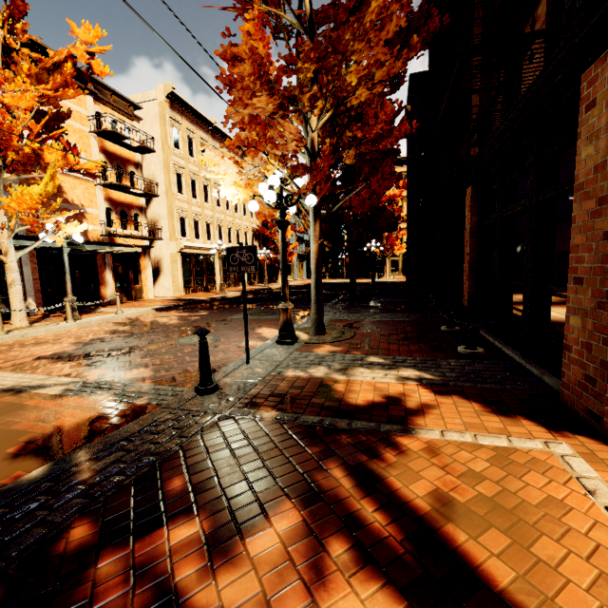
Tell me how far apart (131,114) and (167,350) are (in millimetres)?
18389

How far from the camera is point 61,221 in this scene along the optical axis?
9.93 metres

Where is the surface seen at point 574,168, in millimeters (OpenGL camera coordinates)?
(5456, 2733, -6137)

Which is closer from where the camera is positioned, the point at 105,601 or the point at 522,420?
the point at 105,601

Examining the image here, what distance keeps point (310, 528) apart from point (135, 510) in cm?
130

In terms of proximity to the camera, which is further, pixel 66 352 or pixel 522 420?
pixel 66 352

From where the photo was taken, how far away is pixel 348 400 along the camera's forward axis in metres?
3.76

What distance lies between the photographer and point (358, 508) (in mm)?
2059

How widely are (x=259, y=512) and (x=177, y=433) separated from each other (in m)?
1.42

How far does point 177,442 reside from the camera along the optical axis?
2.92 metres

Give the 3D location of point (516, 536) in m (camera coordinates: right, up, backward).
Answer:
(1.27, -1.39, -1.82)

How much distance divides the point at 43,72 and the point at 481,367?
46.1ft

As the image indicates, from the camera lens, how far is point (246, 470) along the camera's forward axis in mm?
2488

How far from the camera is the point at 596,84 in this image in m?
2.92

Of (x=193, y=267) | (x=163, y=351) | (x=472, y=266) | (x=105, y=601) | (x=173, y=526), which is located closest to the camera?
(x=105, y=601)

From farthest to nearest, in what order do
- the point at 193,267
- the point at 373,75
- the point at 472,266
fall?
the point at 193,267 → the point at 472,266 → the point at 373,75

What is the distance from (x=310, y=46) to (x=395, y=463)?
204 inches

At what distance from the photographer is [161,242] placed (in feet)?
69.6

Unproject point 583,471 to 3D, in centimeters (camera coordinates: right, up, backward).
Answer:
(214, -128, -232)

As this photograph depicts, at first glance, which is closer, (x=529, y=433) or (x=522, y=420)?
(x=529, y=433)

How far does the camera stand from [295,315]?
1138 centimetres

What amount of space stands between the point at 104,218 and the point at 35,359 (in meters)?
12.8

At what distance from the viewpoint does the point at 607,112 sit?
9.07 feet
